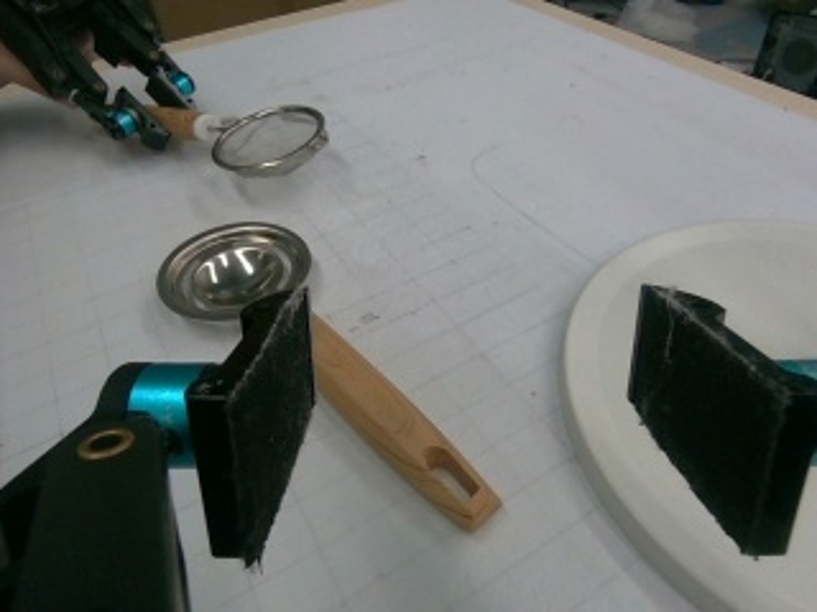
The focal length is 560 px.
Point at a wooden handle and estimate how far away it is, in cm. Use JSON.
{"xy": [374, 404], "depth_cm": 20.6}
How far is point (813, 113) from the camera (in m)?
0.382
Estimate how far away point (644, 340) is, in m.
0.099
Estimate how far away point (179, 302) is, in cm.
25.7
